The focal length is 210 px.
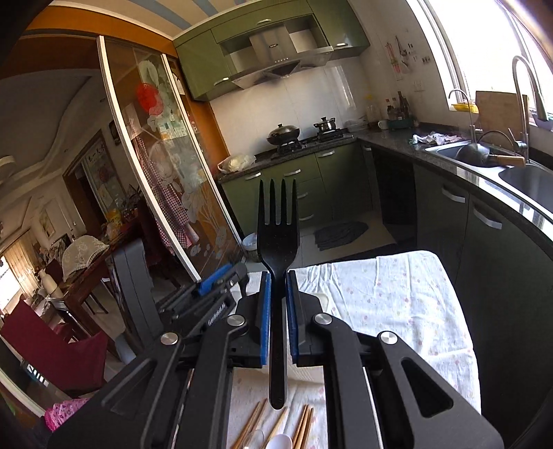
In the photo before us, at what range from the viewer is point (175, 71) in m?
1.417

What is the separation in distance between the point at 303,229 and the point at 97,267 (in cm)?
190.4

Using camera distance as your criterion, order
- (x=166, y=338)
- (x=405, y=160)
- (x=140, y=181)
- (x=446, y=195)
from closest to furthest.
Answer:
(x=166, y=338)
(x=446, y=195)
(x=405, y=160)
(x=140, y=181)

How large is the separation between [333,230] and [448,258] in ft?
4.271

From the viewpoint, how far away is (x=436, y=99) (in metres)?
0.936

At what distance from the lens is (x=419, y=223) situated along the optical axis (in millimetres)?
895

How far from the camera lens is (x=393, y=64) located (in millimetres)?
1165

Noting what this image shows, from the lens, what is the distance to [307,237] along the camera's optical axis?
2029 millimetres

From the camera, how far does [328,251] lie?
172.4 centimetres

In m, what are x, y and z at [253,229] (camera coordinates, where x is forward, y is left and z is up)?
(2.063, 0.209, -0.013)

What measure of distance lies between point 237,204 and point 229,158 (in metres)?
0.441

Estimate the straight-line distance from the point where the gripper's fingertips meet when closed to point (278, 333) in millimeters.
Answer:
33

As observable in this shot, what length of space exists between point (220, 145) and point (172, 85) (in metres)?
0.863

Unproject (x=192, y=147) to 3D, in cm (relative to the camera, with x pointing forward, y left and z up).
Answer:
(157.5, 67.5, 66.3)

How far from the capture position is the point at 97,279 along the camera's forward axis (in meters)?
1.239

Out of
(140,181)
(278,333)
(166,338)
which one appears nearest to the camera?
(166,338)

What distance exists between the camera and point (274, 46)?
4.636 feet

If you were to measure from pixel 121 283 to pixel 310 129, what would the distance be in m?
2.260

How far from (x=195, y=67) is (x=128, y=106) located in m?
1.004

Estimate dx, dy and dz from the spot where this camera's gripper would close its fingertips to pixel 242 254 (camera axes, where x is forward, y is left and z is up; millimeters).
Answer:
(1901, 308, -216)

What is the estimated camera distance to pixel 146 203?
1.448 metres

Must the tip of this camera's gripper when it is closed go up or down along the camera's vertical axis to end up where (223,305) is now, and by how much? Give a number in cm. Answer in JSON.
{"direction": "down", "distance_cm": 3.1}

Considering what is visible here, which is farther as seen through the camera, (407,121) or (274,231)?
(407,121)

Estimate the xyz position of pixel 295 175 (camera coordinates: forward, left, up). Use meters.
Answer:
(1.768, -0.178, 0.449)

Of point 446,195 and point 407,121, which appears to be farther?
point 407,121

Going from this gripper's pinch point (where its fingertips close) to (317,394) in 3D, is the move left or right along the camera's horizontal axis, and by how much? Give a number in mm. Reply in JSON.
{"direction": "right", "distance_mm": 62}
